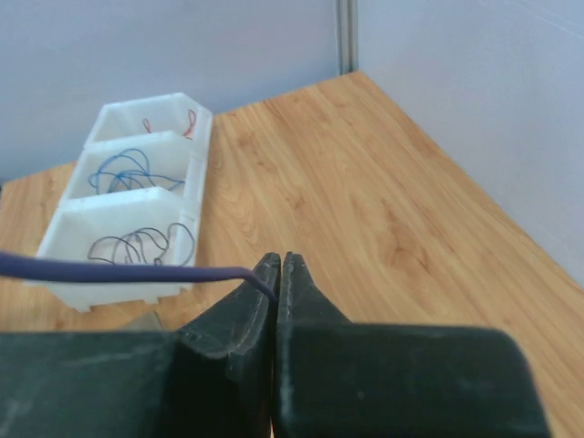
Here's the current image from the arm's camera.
Operator: Which one is closer to the lens, the surface at (118,172) or the surface at (266,109), in this image?
Robot: surface at (118,172)
Operator: Which is the closer of the two, the surface at (38,142) or the surface at (148,298)?
Robot: surface at (148,298)
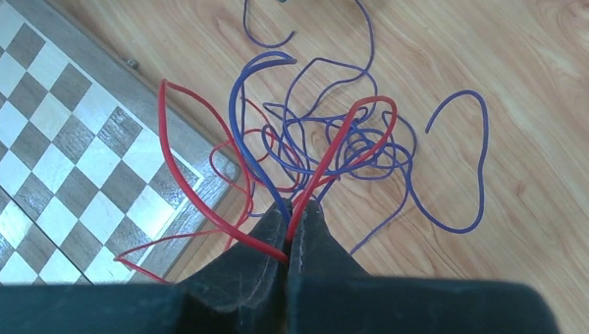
Operator: Which one is closer to the lens, the surface at (311,144) or the surface at (248,278), in this image?
Robot: surface at (248,278)
Operator: Which is the closer of the two, the surface at (538,81) or the surface at (170,102)?
Robot: surface at (538,81)
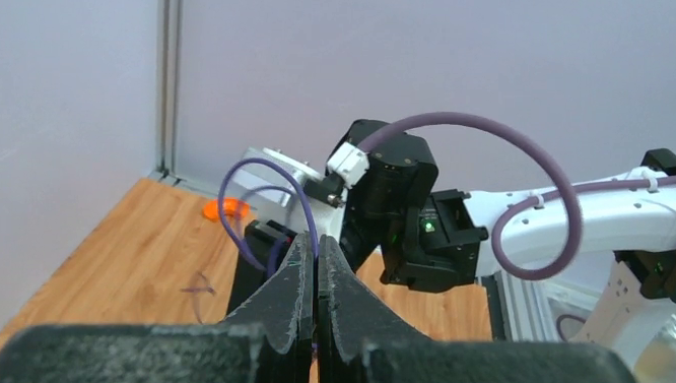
Operator: Which one is closer to the lens, the surface at (263,132) or the surface at (283,35), in this image?
Robot: surface at (283,35)
Operator: Which is the closer of the two, the surface at (6,116) or the surface at (422,289)?
Robot: surface at (422,289)
